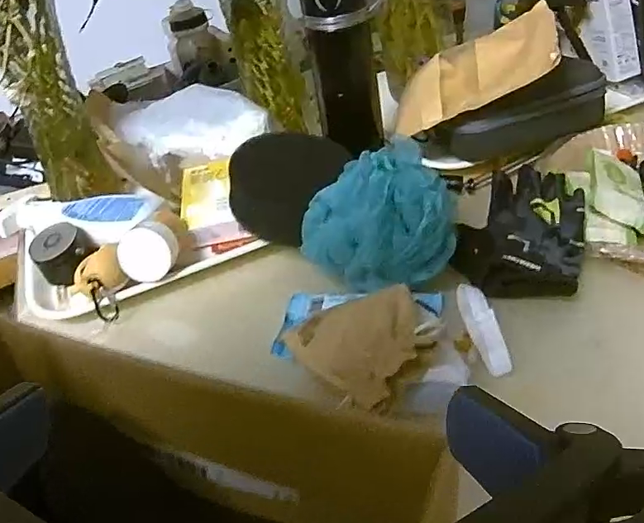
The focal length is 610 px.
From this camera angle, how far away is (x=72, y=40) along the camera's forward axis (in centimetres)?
107.9

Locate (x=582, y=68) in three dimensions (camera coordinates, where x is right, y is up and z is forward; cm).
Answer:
(30.4, 21.6, 64.4)

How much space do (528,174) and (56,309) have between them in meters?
0.480

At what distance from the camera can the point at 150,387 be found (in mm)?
265

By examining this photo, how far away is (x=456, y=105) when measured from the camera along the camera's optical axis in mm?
605

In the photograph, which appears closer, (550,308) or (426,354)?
(426,354)

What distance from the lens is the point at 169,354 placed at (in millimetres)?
511

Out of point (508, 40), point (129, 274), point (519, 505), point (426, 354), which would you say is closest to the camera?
point (519, 505)

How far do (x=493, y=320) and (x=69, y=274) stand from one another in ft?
1.341

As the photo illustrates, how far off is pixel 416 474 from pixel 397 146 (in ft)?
1.052

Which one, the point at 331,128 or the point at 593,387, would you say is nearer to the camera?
the point at 593,387

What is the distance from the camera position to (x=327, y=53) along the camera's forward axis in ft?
1.865

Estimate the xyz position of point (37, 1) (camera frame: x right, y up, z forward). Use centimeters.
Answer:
(-29.4, 27.6, 56.2)

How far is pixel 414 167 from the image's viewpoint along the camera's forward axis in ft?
1.556

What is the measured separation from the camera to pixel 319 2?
21.00 inches

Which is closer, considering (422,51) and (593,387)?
(593,387)

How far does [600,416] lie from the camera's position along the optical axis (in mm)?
394

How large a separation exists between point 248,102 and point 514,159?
0.307 meters

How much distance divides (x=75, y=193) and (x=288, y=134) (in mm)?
270

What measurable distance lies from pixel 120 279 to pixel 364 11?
0.341 meters

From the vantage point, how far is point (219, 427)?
0.258m

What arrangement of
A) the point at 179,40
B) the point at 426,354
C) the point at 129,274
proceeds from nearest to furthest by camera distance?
the point at 426,354, the point at 129,274, the point at 179,40

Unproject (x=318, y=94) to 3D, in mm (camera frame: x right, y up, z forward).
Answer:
(-2, 168, 610)
